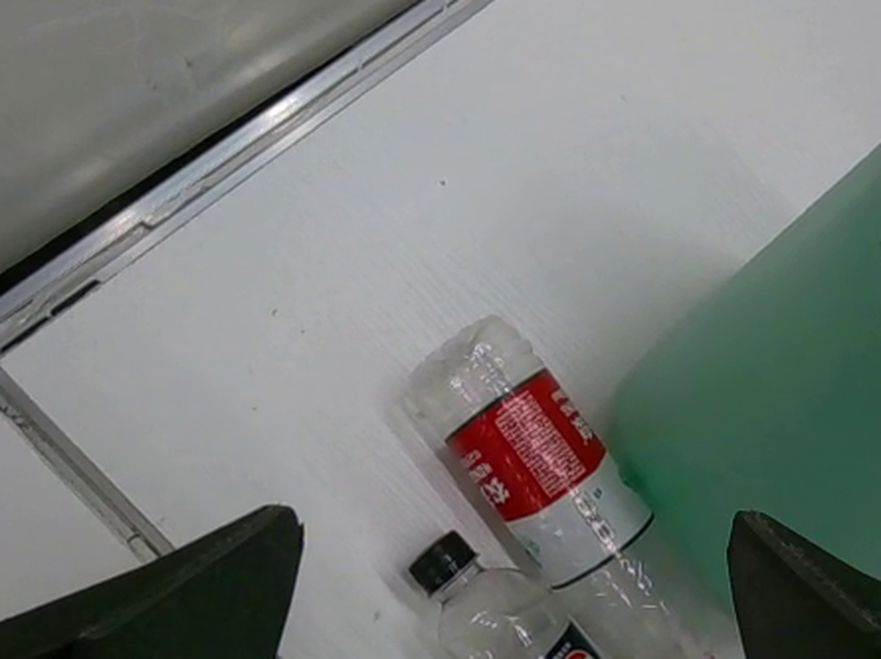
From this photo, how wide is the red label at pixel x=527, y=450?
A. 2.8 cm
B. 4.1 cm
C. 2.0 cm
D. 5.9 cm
D
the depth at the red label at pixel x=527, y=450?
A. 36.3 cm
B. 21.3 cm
A
